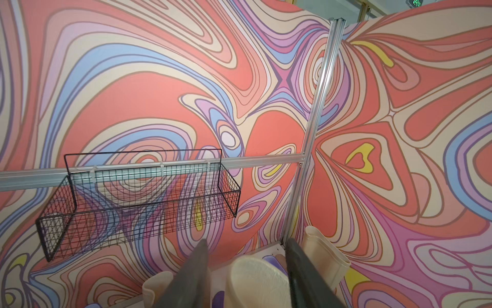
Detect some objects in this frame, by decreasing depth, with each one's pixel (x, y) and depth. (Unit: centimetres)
beige plastic cup: [331, 264]; 54.2 cm
black wire basket: [104, 199]; 47.6 cm
beige plastic cup: [153, 287]; 37.4 cm

